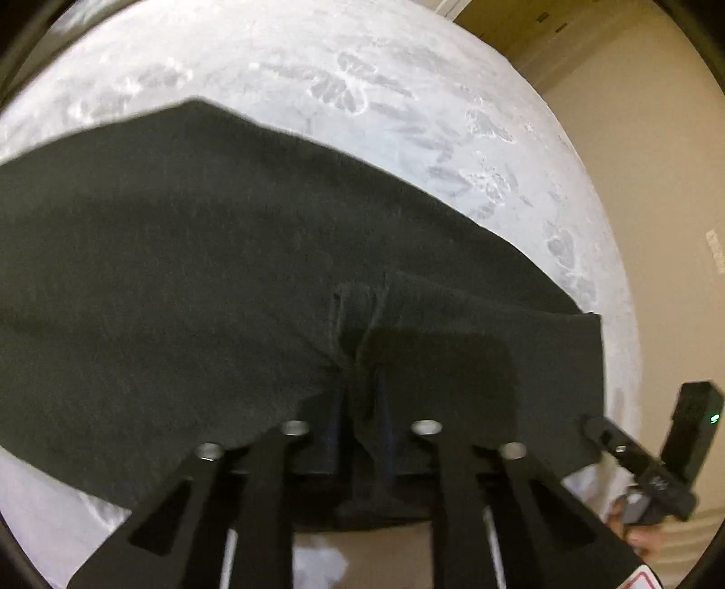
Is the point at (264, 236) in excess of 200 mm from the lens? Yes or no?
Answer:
no
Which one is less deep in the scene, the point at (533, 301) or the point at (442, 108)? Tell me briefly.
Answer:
The point at (533, 301) is nearer the lens.
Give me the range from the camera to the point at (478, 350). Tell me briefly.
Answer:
I'd estimate 152 mm.
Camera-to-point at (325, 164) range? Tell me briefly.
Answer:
I'd say 146 mm.
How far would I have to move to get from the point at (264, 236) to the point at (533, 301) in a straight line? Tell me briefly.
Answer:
It's about 186 mm.
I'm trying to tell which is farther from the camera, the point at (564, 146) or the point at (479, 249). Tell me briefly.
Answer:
the point at (564, 146)
